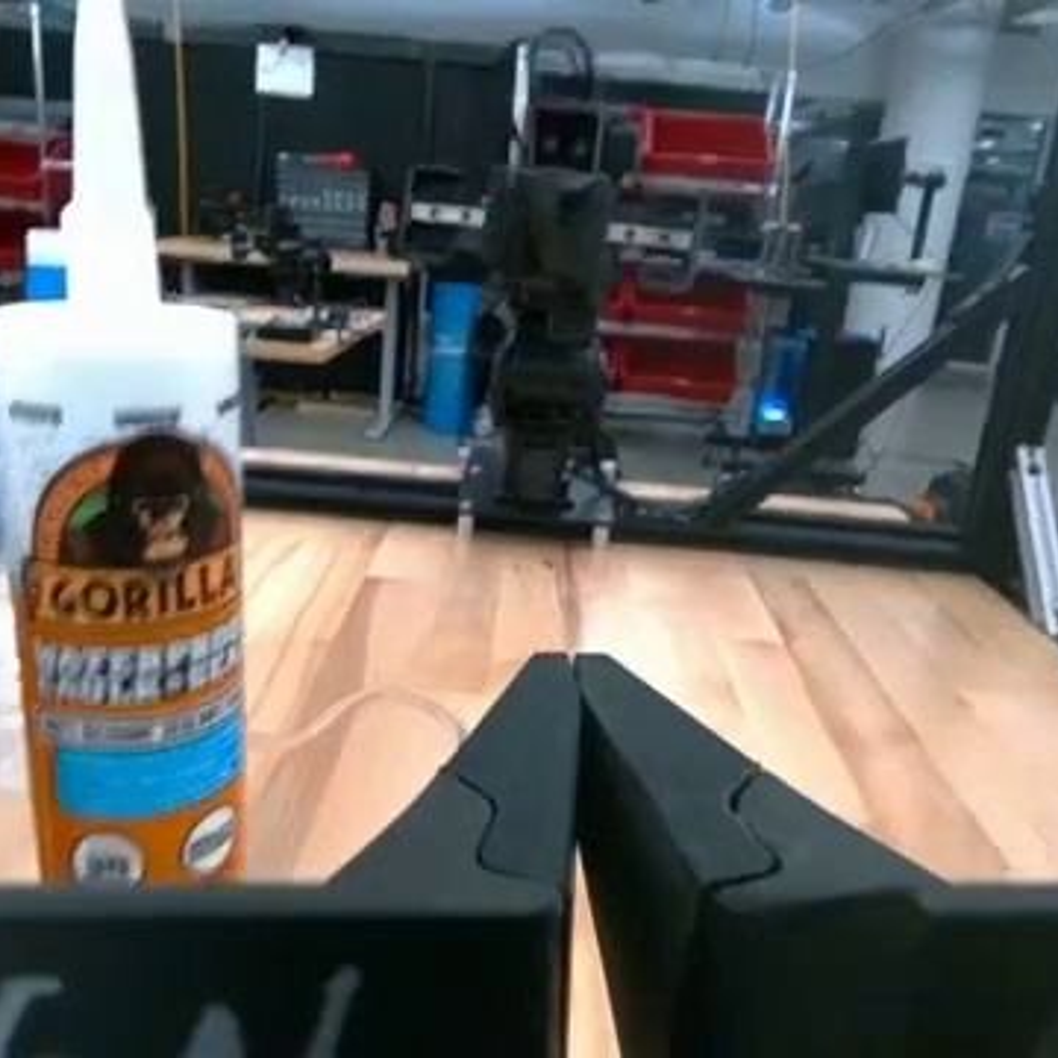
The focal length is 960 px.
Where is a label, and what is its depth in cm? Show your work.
Position in the image: (133, 568)
Edge pixels: (22, 660), (240, 657)
Apparent size = √((240 − 22)² + (660 − 657)²) = 218 px
Actual size ≈ 4.5 cm
Distance from the camera = focal length × actual size / apparent size = 960 × 4.5 / 218 = 19.8 cm
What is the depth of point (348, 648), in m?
0.552
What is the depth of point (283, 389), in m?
4.030
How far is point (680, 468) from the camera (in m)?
4.185
